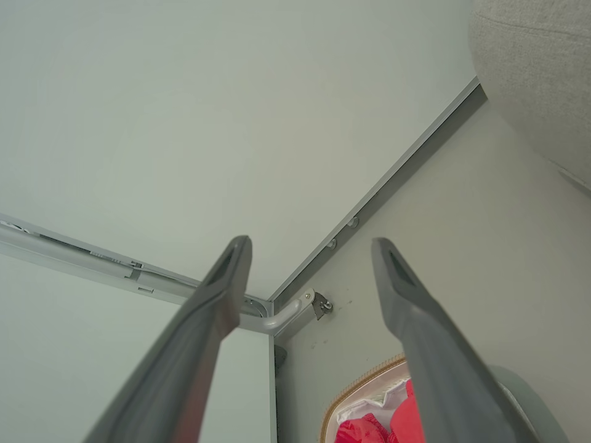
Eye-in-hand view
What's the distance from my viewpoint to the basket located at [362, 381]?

Approx. 451 mm.

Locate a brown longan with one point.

Not in this picture.

